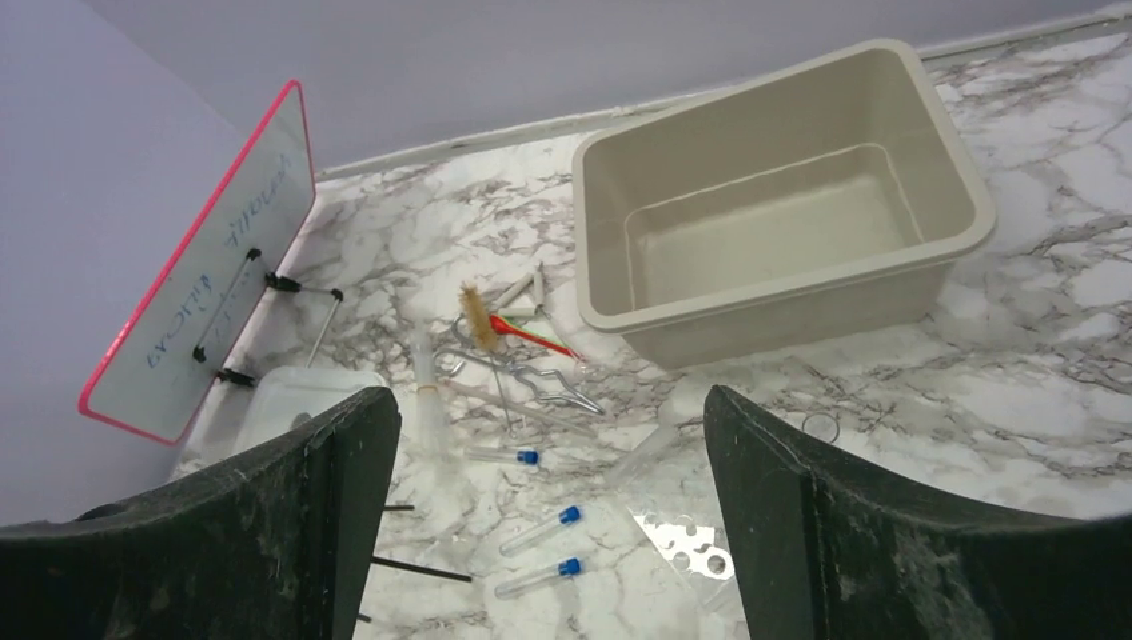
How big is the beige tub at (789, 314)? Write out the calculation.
True size ~ 29.0 cm
Opposite edges: (576, 289), (967, 154)
Size in pixels = sqrt((967 - 576)**2 + (289 - 154)**2) = 414 px
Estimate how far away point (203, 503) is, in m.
0.074
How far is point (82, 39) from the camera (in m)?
0.756
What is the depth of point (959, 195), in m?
0.391
